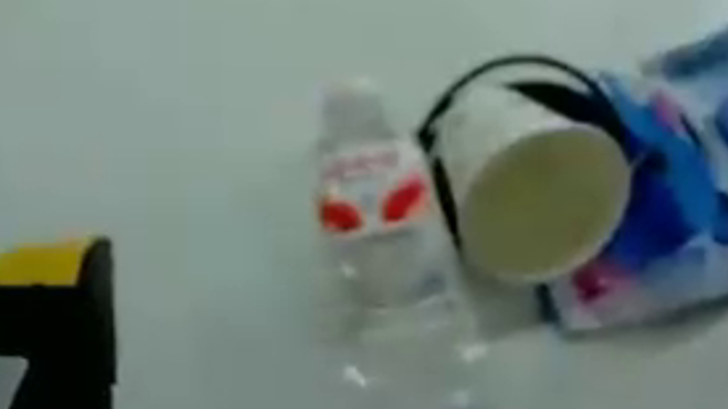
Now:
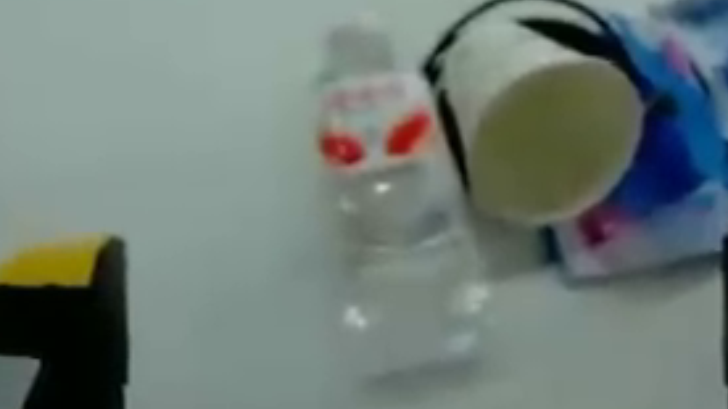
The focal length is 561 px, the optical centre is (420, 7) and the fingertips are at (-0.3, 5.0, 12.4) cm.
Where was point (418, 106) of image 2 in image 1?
[412, 174]
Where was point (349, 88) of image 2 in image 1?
[346, 157]
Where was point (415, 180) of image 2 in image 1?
[411, 245]
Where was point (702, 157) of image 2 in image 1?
[694, 210]
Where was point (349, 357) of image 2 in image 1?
out of view
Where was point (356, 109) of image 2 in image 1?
[353, 178]
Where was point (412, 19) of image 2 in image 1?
[405, 85]
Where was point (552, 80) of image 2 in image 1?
[541, 146]
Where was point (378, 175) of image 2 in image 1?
[375, 240]
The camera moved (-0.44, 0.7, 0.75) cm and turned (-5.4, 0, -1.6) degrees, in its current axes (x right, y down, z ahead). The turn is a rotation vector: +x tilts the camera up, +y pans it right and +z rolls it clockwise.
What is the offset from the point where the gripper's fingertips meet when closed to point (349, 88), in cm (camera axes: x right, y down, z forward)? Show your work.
In image 1: (346, 157)
Lens distortion: too large to triangulate
Depth by eye ≈ 22.9 cm
Right of the camera = (x − centre x) × depth / focal length = (349 − 420) × 22.9 / 561 = -2.9 cm
Down from the camera = (y − centre y) × depth / focal length = (88 − 7) × 22.9 / 561 = 3.3 cm
Offset = (right, down, depth) − fingertips = (-2.9, 3.3, 22.9) − (-0.3, 5.0, 12.4) = (-2.6, -1.7, 10.5) cm
Between the fingers? no
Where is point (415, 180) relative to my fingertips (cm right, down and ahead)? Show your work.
In image 1: (411, 245)
Lens distortion: too large to triangulate
Depth by eye ≈ 19.2 cm
Right of the camera ≈ -0.2 cm
Down from the camera ≈ 6.1 cm
Offset = (right, down, depth) − fingertips = (-0.2, 6.1, 19.2) − (-0.3, 5.0, 12.4) = (0.1, 1.1, 6.8) cm
Between the fingers? no
